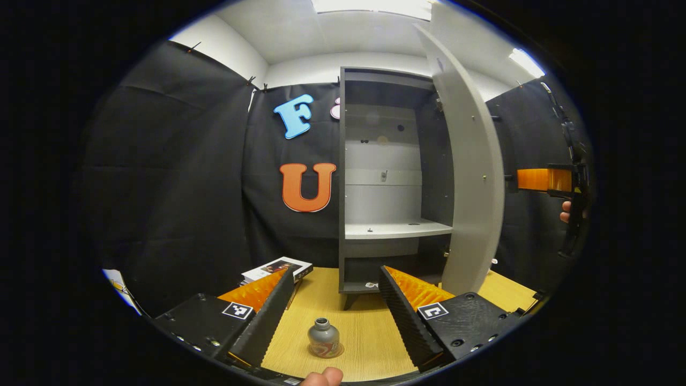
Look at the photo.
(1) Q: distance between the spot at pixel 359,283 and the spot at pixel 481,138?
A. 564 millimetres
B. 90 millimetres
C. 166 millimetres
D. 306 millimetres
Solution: A.
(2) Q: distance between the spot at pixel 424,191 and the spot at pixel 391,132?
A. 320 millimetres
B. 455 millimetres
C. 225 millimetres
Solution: A.
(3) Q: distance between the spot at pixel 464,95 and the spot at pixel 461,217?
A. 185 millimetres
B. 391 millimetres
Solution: B.
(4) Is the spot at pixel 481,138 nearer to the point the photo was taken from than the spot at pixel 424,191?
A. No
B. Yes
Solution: B.
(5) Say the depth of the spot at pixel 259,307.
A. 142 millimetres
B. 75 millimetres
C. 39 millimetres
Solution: B.
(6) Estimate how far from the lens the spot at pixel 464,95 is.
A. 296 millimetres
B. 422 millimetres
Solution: A.
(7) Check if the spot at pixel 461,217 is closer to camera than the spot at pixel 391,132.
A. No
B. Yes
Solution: B.
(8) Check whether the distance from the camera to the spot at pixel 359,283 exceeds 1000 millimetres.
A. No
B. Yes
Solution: A.
